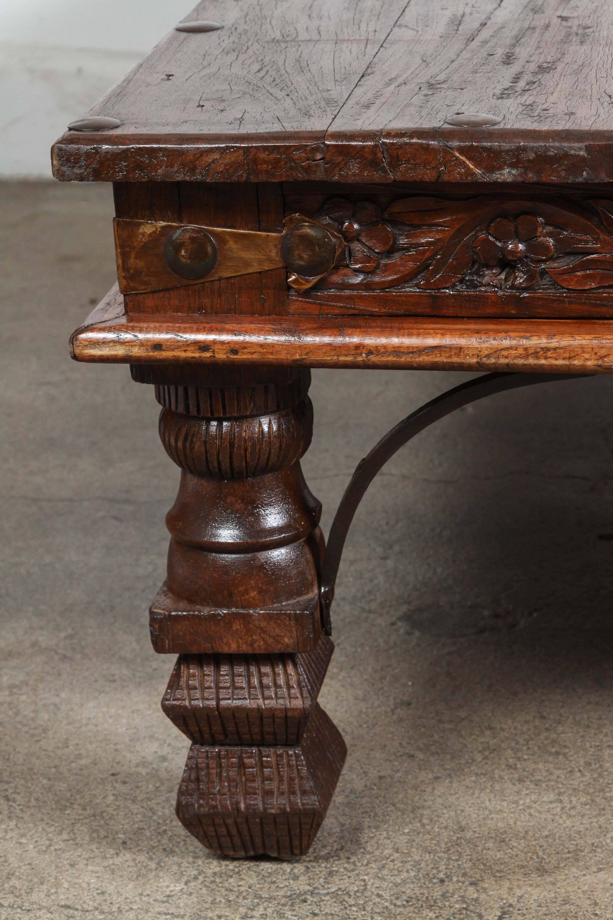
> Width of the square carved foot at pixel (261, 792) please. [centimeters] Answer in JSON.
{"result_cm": 7.5}
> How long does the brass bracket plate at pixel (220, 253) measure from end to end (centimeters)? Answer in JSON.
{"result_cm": 12.3}
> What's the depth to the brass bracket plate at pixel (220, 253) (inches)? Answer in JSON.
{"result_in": 38.1}
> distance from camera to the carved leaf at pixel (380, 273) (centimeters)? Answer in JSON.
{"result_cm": 96.8}
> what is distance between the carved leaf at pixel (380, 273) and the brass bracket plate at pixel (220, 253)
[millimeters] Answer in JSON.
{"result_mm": 88}
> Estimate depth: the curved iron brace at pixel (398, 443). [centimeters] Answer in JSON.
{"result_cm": 108.6}
